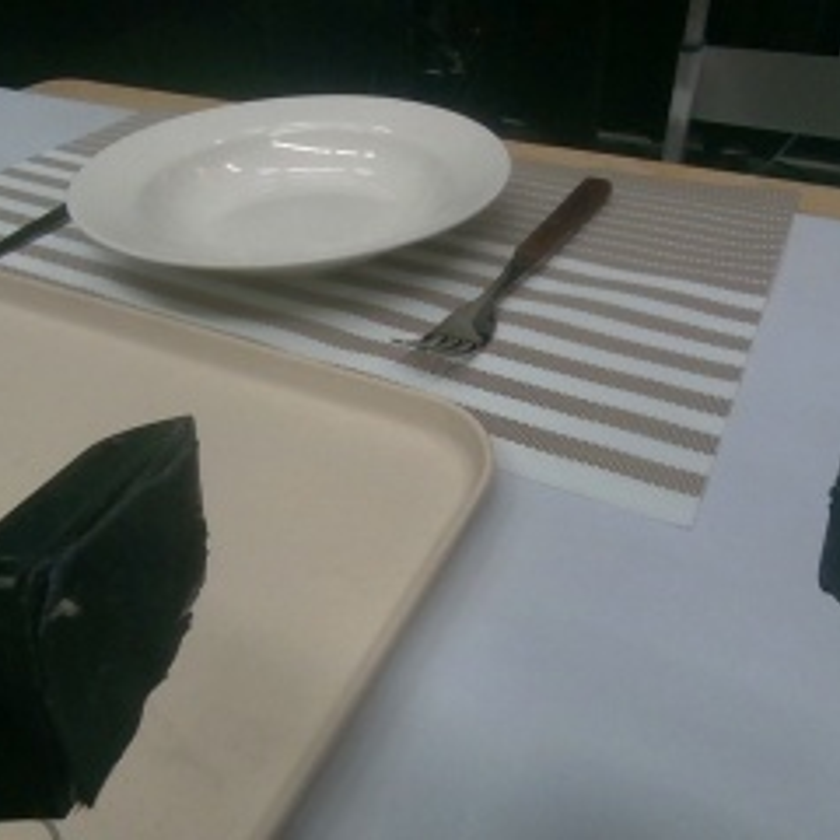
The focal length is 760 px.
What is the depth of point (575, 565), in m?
0.223
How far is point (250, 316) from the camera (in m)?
0.331
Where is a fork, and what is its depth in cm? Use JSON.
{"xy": [456, 341], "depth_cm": 31.1}
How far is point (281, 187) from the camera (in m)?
0.422
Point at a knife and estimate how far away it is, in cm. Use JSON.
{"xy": [47, 225], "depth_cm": 40.4}
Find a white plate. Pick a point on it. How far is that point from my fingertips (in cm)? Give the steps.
Where the fingertips would meet: pixel (496, 478), depth ≈ 11.2 cm
White plate: pixel (274, 183), depth ≈ 42.4 cm
Ahead = object depth − fingertip depth = 42.4 − 11.2 = 31.2 cm
Right of the fingertips ≈ -9.8 cm
Down from the fingertips ≈ -14.2 cm
Total distance = √(ahead² + right² + down²) = √(31.2² + (-9.8)² + (-14.2)²) = 35.7 cm
